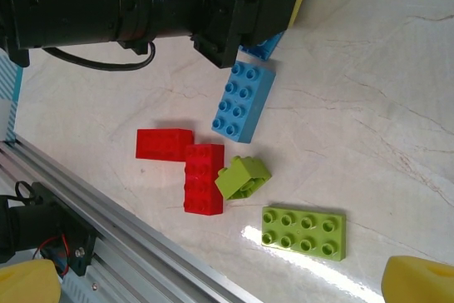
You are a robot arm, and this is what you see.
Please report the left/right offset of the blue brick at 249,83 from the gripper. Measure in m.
Right 0.027 metres
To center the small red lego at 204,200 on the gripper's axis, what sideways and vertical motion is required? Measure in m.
Left 0.011 metres; down 0.096 metres
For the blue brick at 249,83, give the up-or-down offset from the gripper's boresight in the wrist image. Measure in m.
Up 0.004 metres
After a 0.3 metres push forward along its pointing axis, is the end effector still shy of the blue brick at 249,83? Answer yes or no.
No
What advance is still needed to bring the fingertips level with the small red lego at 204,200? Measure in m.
0.176 metres
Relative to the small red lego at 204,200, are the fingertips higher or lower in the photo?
Lower
